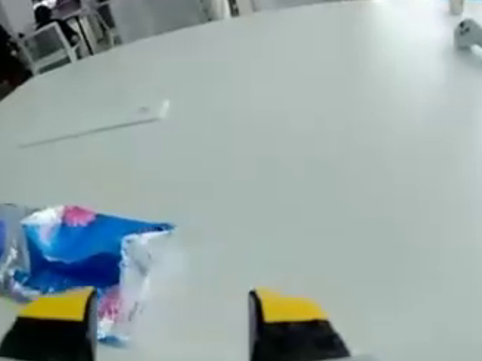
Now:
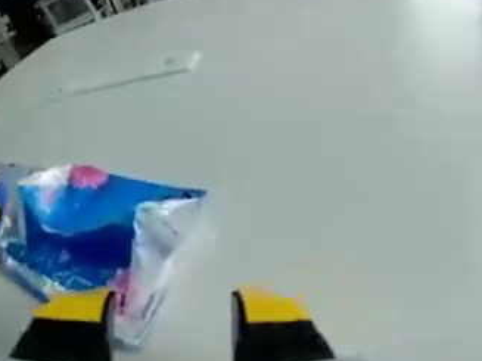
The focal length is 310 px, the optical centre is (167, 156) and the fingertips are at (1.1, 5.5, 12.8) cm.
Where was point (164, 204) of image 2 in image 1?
[142, 235]
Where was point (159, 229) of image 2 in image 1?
[140, 255]
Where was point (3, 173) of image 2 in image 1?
[1, 212]
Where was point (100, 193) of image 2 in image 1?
[90, 229]
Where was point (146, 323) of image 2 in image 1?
[132, 325]
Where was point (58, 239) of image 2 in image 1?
[57, 266]
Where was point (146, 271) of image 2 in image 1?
[131, 288]
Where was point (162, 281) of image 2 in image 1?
[142, 295]
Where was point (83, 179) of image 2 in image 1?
[74, 218]
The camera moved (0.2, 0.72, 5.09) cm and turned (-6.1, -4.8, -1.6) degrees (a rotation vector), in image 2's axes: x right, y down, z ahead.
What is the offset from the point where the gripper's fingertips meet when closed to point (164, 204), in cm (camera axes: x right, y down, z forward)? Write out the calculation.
In image 1: (142, 235)
Lens distortion: small
Corrected for the turn = (142, 235) rotated by (6.1, 4.8, 1.6) degrees = (167, 200)
Parallax in y = 200 - 204 = -4 px, too small to triangulate
Estimated depth ≈ 15.4 cm
Right of the camera = (x - centre x) · depth / focal length = (164 - 167) · 15.4 / 310 = -0.1 cm
Down from the camera = (y - centre y) · depth / focal length = (204 - 156) · 15.4 / 310 = 2.4 cm
Offset = (right, down, depth) - fingertips = (-0.1, 2.4, 15.4) - (1.1, 5.5, 12.8) = (-1.2, -3.1, 2.6) cm
Between the fingers? no
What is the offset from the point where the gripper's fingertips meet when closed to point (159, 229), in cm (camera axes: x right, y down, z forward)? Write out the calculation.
In image 1: (140, 255)
Lens distortion: too large to triangulate
Estimated depth ≈ 15.2 cm
Right of the camera = (x - centre x) · depth / focal length = (159 - 167) · 15.2 / 310 = -0.4 cm
Down from the camera = (y - centre y) · depth / focal length = (229 - 156) · 15.2 / 310 = 3.6 cm
Offset = (right, down, depth) - fingertips = (-0.4, 3.6, 15.2) - (1.1, 5.5, 12.8) = (-1.5, -1.9, 2.4) cm
Between the fingers? no
